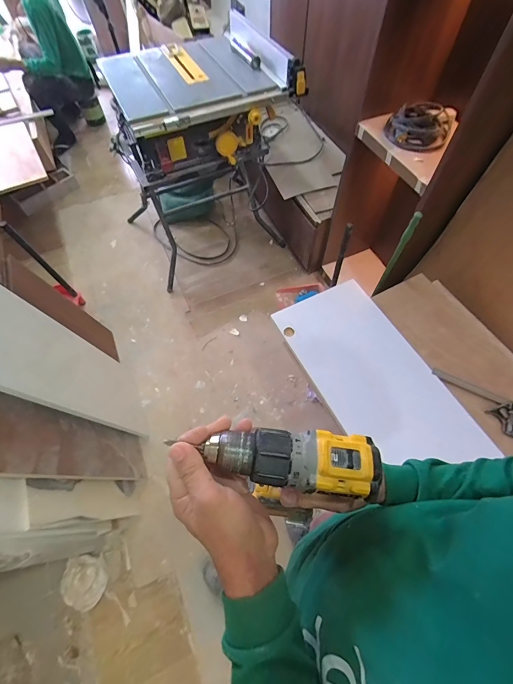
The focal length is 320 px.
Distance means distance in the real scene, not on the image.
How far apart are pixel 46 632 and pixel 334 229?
2053 millimetres

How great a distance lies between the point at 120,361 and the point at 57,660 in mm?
1120

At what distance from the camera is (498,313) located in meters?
1.060

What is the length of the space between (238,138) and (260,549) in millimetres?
1589

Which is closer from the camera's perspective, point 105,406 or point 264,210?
point 105,406

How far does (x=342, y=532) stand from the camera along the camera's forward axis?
37.6 centimetres

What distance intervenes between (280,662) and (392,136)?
1370 millimetres

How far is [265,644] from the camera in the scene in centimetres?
26.4

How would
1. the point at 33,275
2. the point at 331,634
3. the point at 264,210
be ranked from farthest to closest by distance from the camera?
the point at 264,210 > the point at 33,275 > the point at 331,634

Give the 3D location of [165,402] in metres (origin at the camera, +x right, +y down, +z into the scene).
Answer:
(-0.433, 0.288, 1.535)

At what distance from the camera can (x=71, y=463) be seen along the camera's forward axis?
100.9 centimetres

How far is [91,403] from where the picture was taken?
3.700 feet

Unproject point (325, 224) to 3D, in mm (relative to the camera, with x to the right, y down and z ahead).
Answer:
(342, -587, 1603)

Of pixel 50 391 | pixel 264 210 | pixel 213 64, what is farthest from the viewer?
pixel 264 210

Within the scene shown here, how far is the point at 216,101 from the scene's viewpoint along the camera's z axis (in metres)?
1.242

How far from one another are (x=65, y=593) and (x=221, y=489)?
1376 mm

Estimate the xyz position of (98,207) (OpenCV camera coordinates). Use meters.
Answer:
(-1.090, -0.923, 2.210)

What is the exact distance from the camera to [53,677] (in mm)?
1105

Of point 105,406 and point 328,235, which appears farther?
point 328,235

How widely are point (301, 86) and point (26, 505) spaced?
1.693 m

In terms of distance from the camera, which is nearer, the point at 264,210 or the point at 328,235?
the point at 328,235

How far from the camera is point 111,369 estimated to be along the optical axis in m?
1.422

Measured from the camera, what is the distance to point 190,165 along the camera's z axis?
145.7 cm
